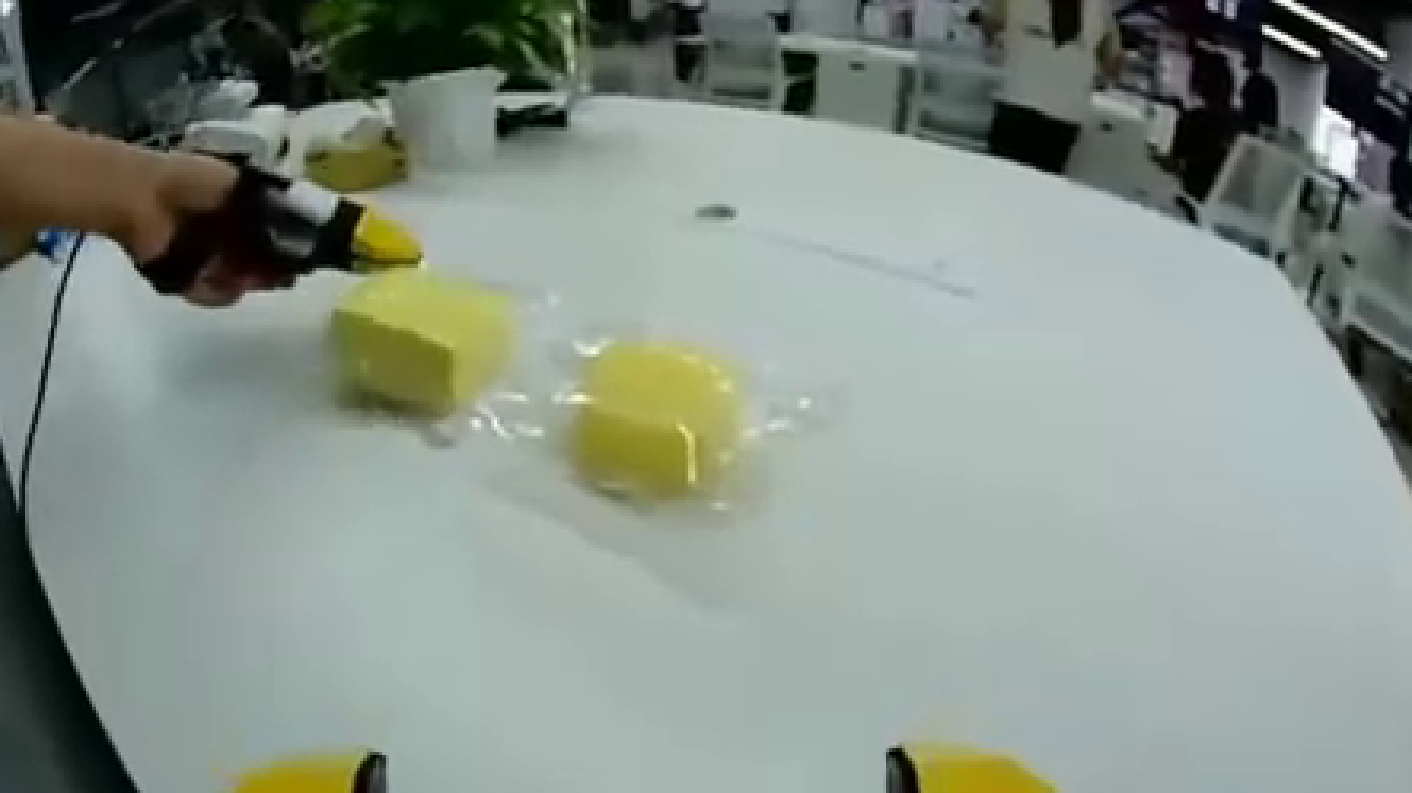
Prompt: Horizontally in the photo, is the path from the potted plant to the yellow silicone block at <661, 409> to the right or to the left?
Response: Right

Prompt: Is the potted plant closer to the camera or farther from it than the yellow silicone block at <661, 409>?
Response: Farther

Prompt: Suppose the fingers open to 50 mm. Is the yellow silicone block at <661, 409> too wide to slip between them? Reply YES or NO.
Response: YES

